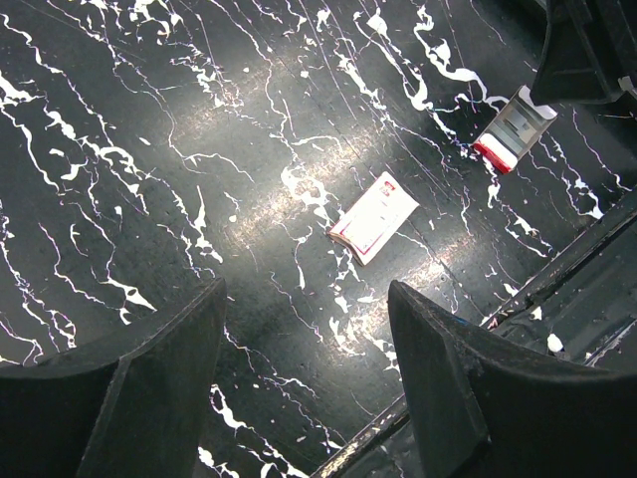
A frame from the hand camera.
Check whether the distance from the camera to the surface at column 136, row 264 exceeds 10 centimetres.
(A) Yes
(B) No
A
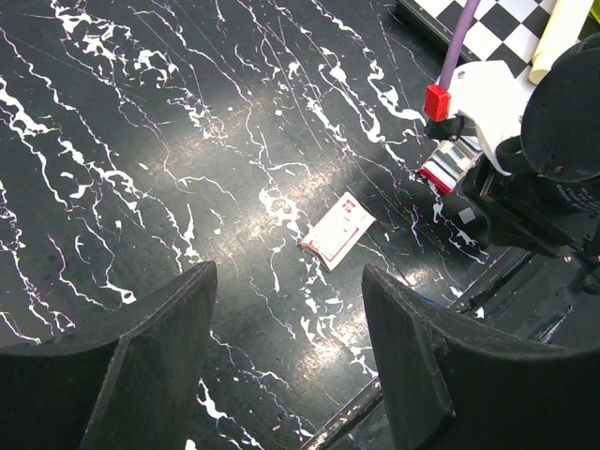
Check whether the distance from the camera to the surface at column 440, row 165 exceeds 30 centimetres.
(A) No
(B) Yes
B
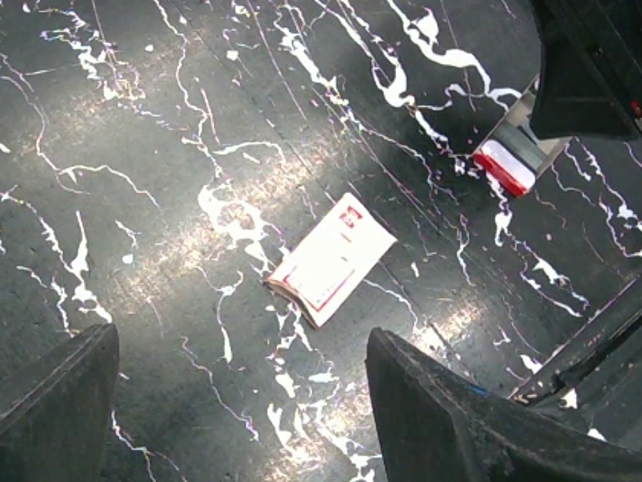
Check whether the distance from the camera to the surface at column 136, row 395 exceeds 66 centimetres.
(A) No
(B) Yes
A
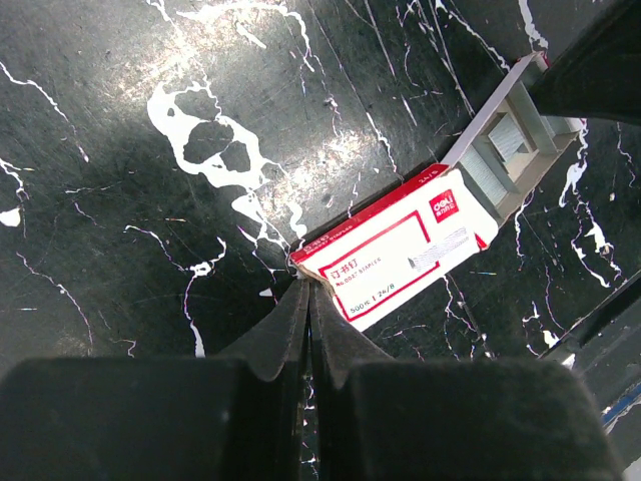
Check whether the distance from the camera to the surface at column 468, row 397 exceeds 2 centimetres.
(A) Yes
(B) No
A
